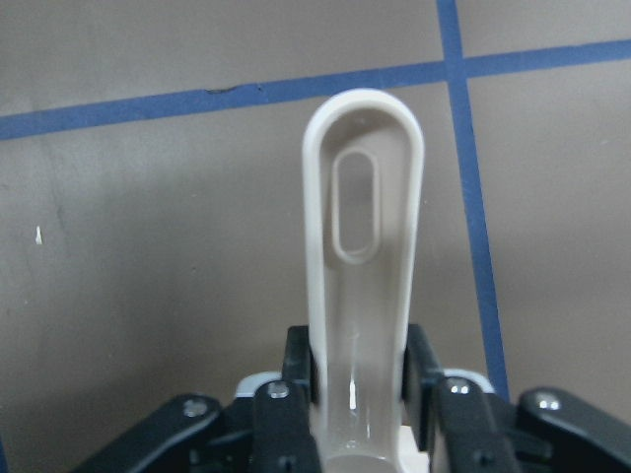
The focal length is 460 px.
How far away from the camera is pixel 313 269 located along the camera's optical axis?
13.2cm

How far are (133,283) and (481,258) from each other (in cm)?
16.3

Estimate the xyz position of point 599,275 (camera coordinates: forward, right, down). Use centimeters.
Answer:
(23.3, 14.0, 2.1)

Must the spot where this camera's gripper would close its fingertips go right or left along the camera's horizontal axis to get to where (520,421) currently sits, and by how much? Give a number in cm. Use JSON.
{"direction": "right", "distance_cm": 3.2}

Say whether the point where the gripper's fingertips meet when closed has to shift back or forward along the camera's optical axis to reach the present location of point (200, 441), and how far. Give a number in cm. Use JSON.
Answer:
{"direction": "back", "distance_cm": 5.9}

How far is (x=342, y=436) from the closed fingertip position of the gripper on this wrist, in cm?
3.3

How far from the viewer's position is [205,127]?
206 millimetres

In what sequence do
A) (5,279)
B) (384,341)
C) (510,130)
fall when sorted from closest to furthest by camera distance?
(384,341)
(5,279)
(510,130)

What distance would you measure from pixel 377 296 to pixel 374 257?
0.49 inches

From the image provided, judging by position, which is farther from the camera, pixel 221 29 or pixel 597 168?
pixel 597 168

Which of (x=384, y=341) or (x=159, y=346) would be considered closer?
(x=384, y=341)

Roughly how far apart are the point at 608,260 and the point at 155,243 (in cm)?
22.2

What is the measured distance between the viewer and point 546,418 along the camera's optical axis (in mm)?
96

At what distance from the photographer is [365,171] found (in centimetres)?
21.2

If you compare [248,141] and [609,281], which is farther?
[609,281]

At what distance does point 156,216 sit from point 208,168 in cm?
3.2

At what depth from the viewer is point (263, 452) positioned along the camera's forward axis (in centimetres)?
8.0

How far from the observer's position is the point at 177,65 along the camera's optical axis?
203 millimetres

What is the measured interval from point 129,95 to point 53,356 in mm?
120

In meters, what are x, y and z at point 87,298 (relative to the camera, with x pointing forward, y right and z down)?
(0.204, -0.104, 0.028)

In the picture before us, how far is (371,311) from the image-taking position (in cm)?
15.0

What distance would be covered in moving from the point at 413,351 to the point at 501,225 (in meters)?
0.117

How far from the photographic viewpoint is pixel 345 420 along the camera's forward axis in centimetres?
16.2

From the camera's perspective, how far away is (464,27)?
0.218 m

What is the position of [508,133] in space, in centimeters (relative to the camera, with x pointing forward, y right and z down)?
(22.3, 9.0, -4.9)

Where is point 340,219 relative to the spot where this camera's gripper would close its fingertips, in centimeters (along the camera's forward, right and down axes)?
(5.3, -0.3, -4.6)

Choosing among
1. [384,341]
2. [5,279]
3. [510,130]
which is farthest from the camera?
[510,130]
